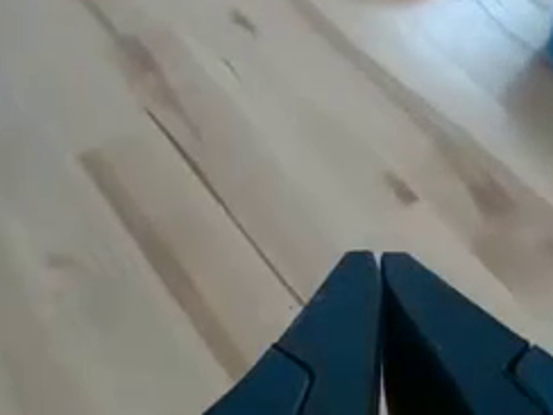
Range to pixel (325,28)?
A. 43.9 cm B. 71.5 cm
A
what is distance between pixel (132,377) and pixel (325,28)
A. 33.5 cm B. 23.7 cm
B
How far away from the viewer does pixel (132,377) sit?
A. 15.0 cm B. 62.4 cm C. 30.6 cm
C
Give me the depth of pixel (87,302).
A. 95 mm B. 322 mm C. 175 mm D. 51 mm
B
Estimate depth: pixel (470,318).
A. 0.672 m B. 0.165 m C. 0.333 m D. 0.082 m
D
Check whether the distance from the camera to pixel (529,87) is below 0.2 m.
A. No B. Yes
A
